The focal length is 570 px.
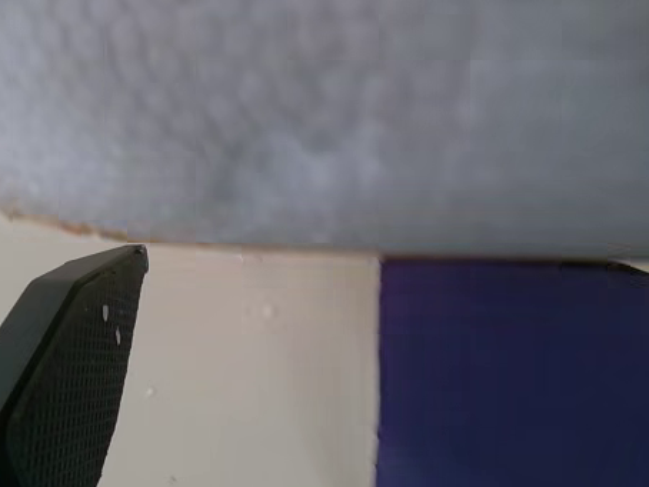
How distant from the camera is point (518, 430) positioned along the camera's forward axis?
0.073 m

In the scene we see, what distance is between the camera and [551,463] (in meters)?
0.074

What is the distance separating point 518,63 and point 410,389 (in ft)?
0.138

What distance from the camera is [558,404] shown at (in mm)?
72

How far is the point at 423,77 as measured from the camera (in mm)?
67

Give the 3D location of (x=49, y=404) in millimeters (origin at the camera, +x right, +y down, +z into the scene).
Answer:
(-33, 19, 65)

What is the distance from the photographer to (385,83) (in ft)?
0.224

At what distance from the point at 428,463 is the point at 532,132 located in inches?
1.73

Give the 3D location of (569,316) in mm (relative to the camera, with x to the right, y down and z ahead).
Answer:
(30, 9, 71)

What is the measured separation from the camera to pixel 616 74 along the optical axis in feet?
0.205

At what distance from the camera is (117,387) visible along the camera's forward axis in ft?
0.285

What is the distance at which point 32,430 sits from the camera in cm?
6.1

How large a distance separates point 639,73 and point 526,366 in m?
0.036

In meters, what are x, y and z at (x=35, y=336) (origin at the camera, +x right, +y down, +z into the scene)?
(-0.035, 0.011, 0.066)

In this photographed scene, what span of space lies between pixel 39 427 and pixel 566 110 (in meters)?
0.070

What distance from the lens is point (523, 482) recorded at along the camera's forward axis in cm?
7.4
